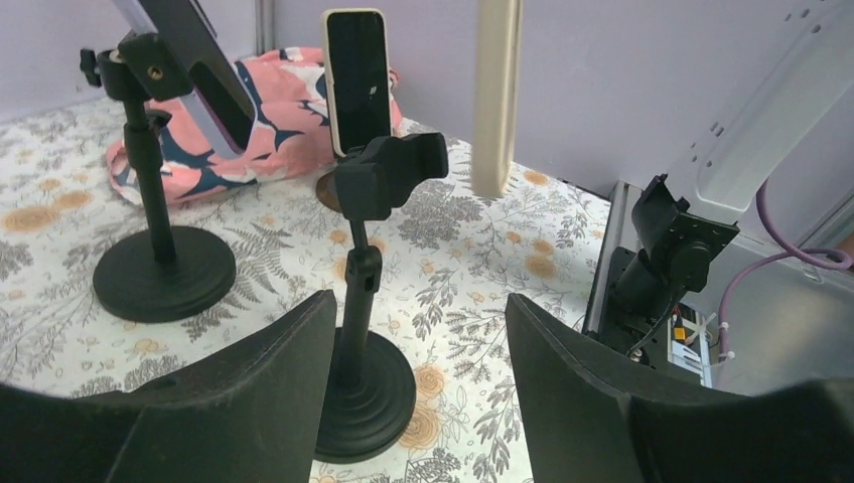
| forward reach from the jaw tips to the pink cloth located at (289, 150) | 34.3 cm |
| lateral correction for the phone located at (353, 25) | left |
| the pink cloth offset left or right of the fingertips | 16.7 cm left |
| forward gripper travel left to the phone located at (353, 25) | 37.5 cm |
